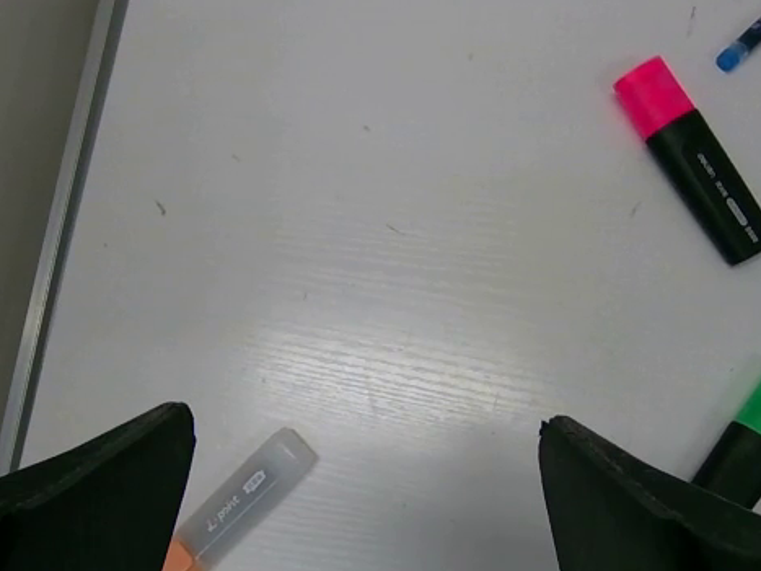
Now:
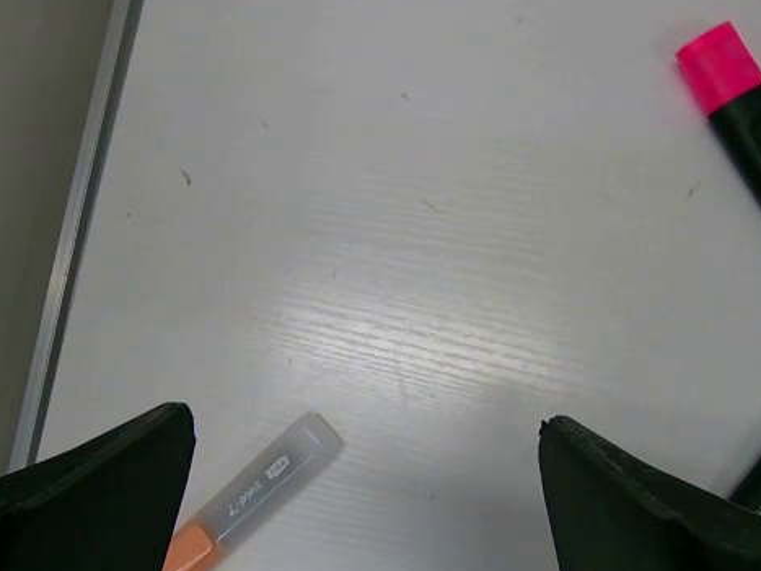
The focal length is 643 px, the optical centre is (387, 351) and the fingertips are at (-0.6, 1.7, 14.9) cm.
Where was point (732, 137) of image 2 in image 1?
[668, 160]
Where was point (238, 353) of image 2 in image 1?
[214, 373]
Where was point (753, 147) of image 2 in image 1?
[687, 168]
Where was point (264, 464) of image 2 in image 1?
[242, 479]
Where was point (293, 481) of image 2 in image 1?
[269, 496]
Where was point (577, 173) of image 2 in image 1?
[530, 195]
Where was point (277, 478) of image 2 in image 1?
[254, 493]
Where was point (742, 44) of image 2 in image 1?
[672, 76]
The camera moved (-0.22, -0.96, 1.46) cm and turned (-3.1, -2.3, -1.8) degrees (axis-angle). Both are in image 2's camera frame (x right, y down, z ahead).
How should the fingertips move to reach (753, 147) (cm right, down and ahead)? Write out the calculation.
In image 1: (687, 168)
Lens distortion: small, but the shift is too small to rely on once the turn is undone
Estimated depth: about 27.0 cm
Right of the camera: about 15.6 cm
Down from the camera: about -8.7 cm
From the fingertips = (right, down, depth) - fingertips = (15.6, -8.7, 27.0) - (-0.6, 1.7, 14.9) = (16.2, -10.4, 12.1) cm
Between the fingers? no
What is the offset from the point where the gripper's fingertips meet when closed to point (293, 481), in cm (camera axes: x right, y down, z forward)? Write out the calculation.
In image 1: (269, 496)
Lens distortion: small
Corrected for the turn = (269, 496) rotated by (3.1, 2.3, 1.8) degrees = (293, 456)
Shift in y = 456 - 481 = -25 px
Pixels from centre = 456 - 351 = 105 px
Depth = (focal length * move down - pixels from centre * move ahead) / shift = (643 * (-0.96) - 105 * 1.46) / (-25) = (-617.28 - 153.3) / (-25) = -770.58 / (-25) = 30.8 cm
Right of the camera = (x - centre x) * depth / focal length = (293 - 387) * 30.8 / 643 = -4.5 cm
Down from the camera = (y - centre y) * depth / focal length = (481 - 351) * 30.8 / 643 = 6.2 cm
From the fingertips = (right, down, depth) - fingertips = (-4.5, 6.2, 30.8) - (-0.6, 1.7, 14.9) = (-3.9, 4.5, 15.9) cm
Between the fingers? no
